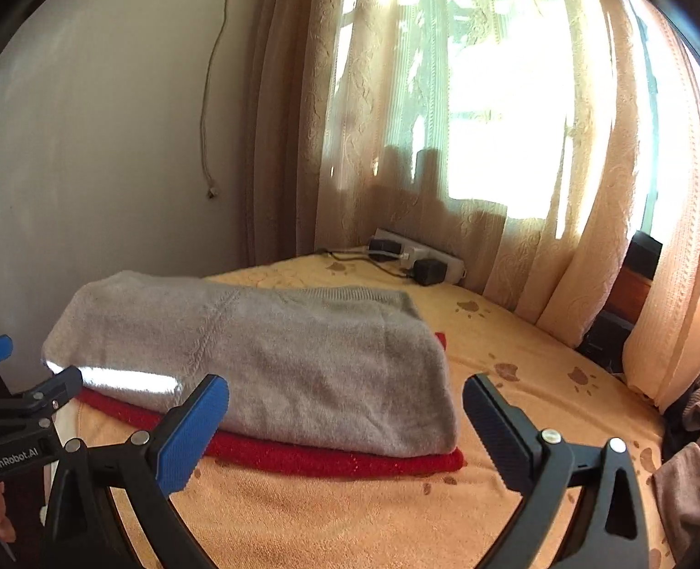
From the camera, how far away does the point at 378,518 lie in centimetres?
14.5

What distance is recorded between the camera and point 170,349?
23.4 centimetres

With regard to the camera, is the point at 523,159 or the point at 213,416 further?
the point at 523,159

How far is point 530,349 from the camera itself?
344mm

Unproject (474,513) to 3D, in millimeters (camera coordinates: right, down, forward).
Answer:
(95, 170, 144)

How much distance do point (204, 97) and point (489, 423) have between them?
112.5 cm

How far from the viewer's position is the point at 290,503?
15.0cm

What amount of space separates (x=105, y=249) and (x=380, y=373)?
1048 millimetres

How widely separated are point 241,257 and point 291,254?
284mm

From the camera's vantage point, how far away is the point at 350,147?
60.7cm

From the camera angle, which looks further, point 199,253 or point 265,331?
point 199,253

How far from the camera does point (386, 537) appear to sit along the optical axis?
5.15 inches

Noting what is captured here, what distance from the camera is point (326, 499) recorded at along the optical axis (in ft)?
0.513

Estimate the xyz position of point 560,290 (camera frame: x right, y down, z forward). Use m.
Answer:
(0.310, 0.005, 0.332)

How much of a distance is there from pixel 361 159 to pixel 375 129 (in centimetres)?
8.3

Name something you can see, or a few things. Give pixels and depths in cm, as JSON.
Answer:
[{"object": "orange towel", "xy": [351, 523], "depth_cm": 14.0}, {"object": "folded grey knit sweater", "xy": [278, 363], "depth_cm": 23.5}, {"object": "curtain", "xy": [511, 166], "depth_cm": 37.4}, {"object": "folded red garment", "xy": [328, 457], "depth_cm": 18.5}]

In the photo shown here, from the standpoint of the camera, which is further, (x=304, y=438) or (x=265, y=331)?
(x=265, y=331)

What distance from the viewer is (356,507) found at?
0.502 ft
